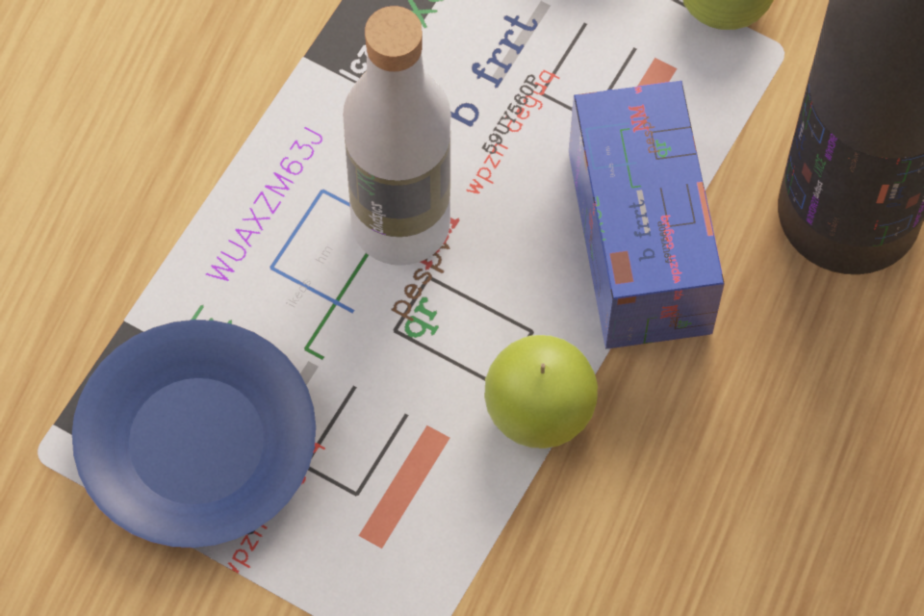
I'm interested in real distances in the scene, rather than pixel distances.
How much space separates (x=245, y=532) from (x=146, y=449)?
8.4 centimetres

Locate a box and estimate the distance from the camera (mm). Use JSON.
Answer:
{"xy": [645, 215], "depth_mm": 1533}

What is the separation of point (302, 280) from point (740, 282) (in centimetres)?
26.2

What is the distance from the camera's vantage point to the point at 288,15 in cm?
167.1

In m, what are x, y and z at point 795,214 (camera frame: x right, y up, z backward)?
(0.197, 0.055, -1.578)

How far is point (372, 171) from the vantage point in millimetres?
1495

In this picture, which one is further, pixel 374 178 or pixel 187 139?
pixel 187 139

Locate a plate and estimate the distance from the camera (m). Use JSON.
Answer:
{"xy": [193, 433], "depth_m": 1.554}

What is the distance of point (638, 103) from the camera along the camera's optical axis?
1562 millimetres

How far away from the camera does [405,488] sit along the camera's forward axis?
5.072ft

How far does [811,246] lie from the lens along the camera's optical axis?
1589 millimetres

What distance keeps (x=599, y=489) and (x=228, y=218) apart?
0.279 metres

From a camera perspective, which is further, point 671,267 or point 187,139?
point 187,139

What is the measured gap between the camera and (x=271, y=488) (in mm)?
1531

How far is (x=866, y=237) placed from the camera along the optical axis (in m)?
1.553

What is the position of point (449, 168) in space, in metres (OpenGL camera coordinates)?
(-0.007, 0.080, -1.534)

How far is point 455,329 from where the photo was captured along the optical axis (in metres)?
1.586

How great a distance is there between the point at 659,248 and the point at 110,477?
0.341m
